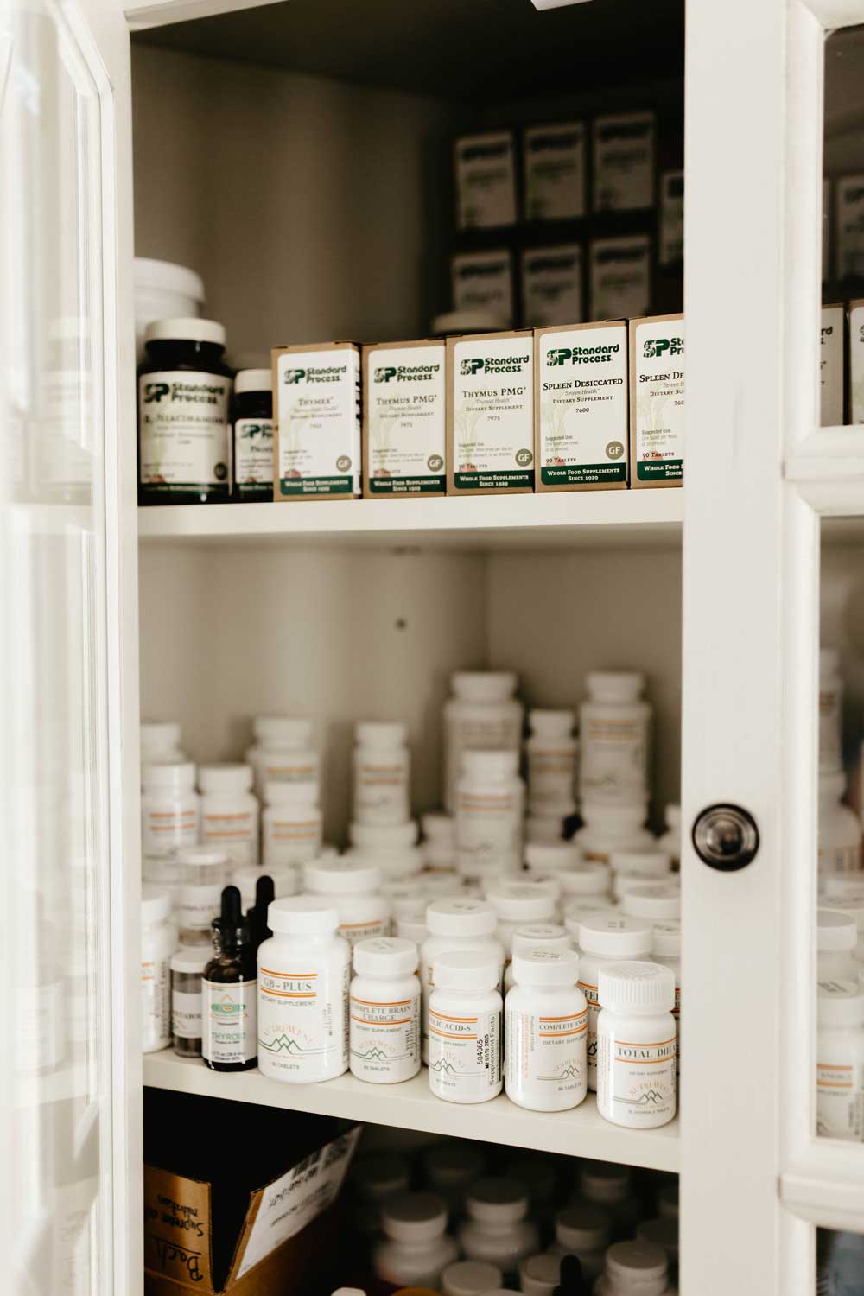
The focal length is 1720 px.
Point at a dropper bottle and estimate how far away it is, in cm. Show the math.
Pixel: (230, 992)
Opposite edges: (228, 1070), (231, 886)
Span in pixels = √((231 − 228)² + (1070 − 886)²) = 184 px
True span ≈ 11.1 cm
Depth = focal length × true span / span in pixels = 1720 × 11.1 / 184 = 103.8 cm
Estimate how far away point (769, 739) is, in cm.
89.6
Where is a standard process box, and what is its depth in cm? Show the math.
Pixel: (581, 407)
Opposite edges: (579, 489), (581, 324)
Span in pixels = √((581 − 579)² + (489 − 324)²) = 165 px
True span ≈ 9.5 cm
Depth = focal length × true span / span in pixels = 1720 × 9.5 / 165 = 99.0 cm
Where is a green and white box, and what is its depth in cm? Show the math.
Pixel: (657, 401)
Opposite edges: (656, 485), (657, 315)
Span in pixels = √((657 − 656)² + (485 − 315)²) = 170 px
True span ≈ 9.6 cm
Depth = focal length × true span / span in pixels = 1720 × 9.6 / 170 = 97.1 cm
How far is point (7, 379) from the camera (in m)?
0.862
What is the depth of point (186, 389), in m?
1.086
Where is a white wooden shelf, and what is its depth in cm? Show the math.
Pixel: (428, 1112)
Opposite edges: (144, 1070), (676, 1151)
Span in pixels = √((676 − 144)² + (1151 − 1070)²) = 538 px
True span ≈ 30.8 cm
Depth = focal length × true span / span in pixels = 1720 × 30.8 / 538 = 98.5 cm
